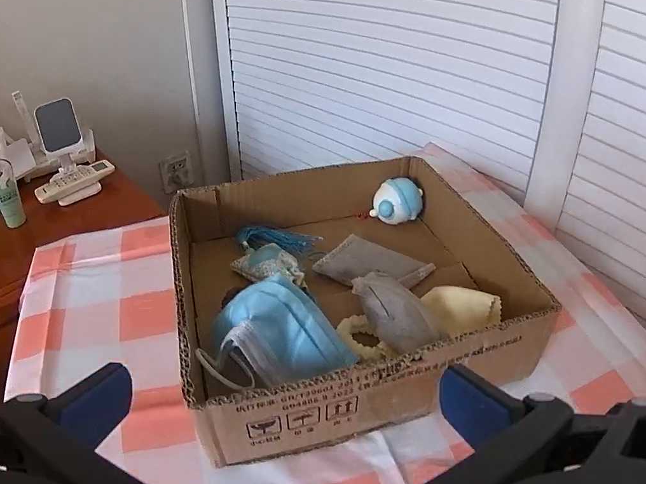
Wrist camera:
Query: gripper aperture needed for the blue-white plush toy at pixel column 398, row 197? Report lengths in meters. Round it.
Result: Best guess: 0.05 m.
Query: How much is the distance from the cardboard box at pixel column 257, row 423 to the blue-white plush toy at pixel column 398, row 197? Report lengths in meters. Round it.
Result: Best guess: 0.28 m.
Query: which is nearer, the blue-white plush toy at pixel column 398, row 197 or the cardboard box at pixel column 257, row 423
Result: The cardboard box.
